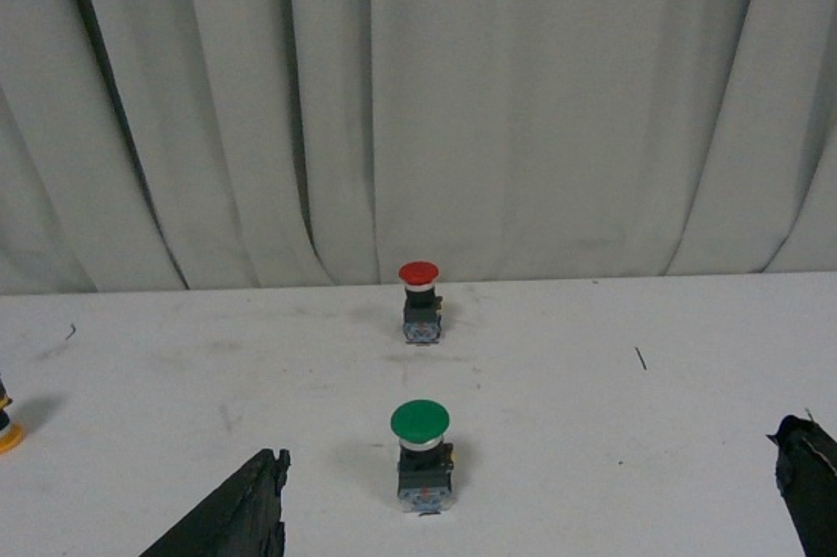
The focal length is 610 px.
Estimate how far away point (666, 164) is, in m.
0.615
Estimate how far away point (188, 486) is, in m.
0.449
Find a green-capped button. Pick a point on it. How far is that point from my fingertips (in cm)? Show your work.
Where the fingertips would meet: at (505, 452), depth ~ 10.0 cm
Green-capped button: at (420, 421), depth ~ 39.0 cm
Forward = object depth - fingertip depth = 39.0 - 10.0 = 29.0 cm
Right of the fingertips ~ -3.2 cm
Down from the fingertips ~ 4.6 cm
Total distance = sqrt(forward**2 + right**2 + down**2) = sqrt(29.0**2 + (-3.2)**2 + 4.6**2) = 29.5 cm
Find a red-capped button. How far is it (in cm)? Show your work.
Position in the image: (417, 273)
Edges: (399, 273), (439, 273)
Apparent span = 439 - 399 = 40 px
Real span ~ 3.7 cm
Distance from the camera = focal length * real span / apparent span = 610 * 3.7 / 40 = 56.4 cm
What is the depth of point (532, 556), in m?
0.389
